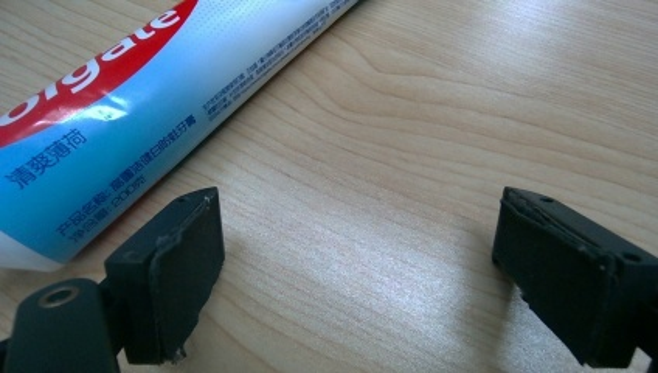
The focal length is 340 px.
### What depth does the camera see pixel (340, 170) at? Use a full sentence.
In this image, the depth of pixel (340, 170) is roughly 11.9 cm.

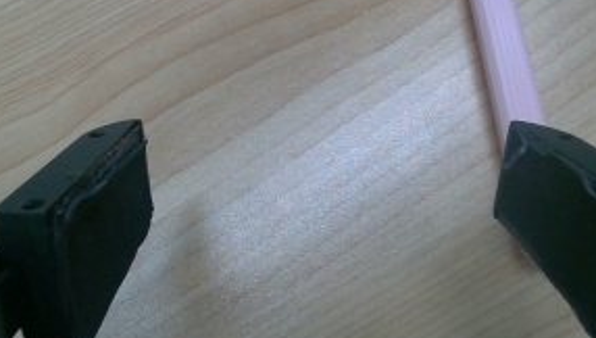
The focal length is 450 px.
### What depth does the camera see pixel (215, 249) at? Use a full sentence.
In this image, the depth of pixel (215, 249) is roughly 11.8 cm.

